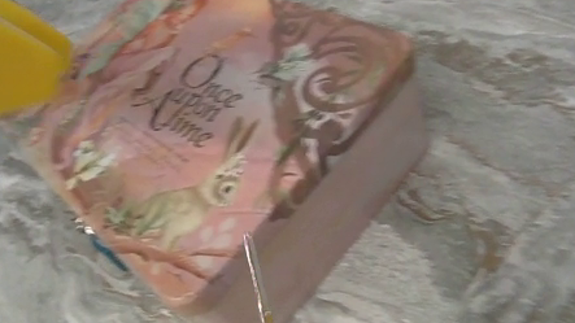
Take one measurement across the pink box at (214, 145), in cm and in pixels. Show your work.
True span ≈ 17.7 cm
Edges: (122, 260), (324, 11)
Span in pixels = √((324 - 122)² + (260 - 11)²) = 321 px
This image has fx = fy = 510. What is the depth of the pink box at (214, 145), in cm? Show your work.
Depth = focal length · true span / span in pixels = 510 · 17.7 / 321 = 28.1 cm
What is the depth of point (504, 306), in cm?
24.9
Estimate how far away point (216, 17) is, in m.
0.332
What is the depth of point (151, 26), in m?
0.356
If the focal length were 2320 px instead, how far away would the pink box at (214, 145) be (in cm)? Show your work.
Depth = focal length · true span / span in pixels = 2320 · 17.7 / 321 = 127.9 cm
